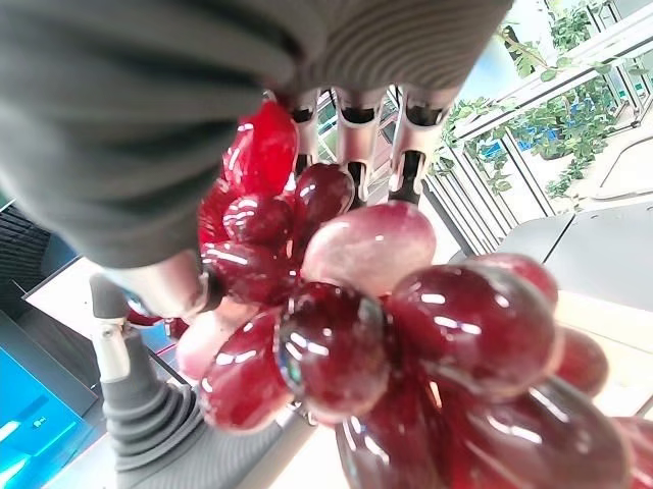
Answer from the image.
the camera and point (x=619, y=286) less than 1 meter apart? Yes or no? Yes.
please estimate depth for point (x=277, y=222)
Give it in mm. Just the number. 119
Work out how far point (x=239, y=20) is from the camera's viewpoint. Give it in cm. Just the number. 4.8
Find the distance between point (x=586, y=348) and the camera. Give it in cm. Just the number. 8.2
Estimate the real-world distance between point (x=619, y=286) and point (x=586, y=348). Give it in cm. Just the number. 59.7
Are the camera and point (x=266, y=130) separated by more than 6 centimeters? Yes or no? Yes.
